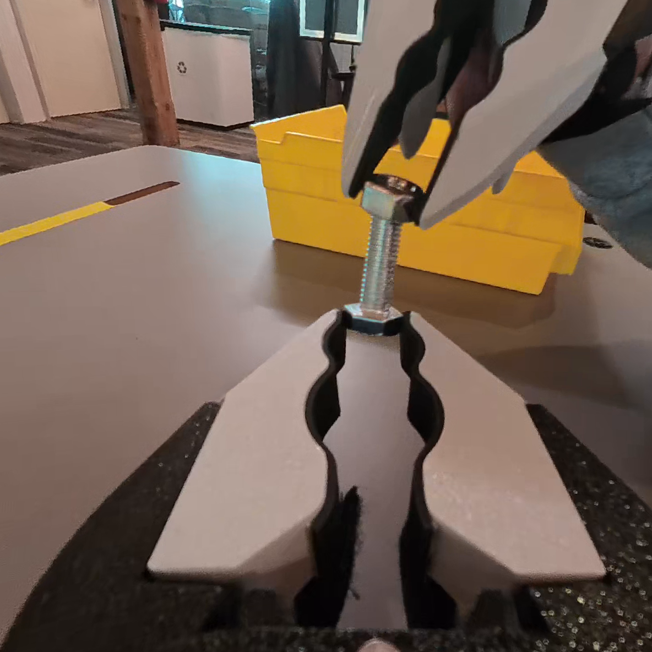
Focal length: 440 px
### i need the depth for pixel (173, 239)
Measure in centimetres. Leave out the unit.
45.8

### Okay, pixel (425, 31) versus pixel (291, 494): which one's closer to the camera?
pixel (291, 494)

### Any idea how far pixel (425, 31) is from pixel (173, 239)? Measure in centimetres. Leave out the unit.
37.2

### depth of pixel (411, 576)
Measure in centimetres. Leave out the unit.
16.8

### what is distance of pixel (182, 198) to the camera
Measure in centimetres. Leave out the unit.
56.2

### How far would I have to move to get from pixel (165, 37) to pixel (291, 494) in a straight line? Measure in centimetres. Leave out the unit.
502.6

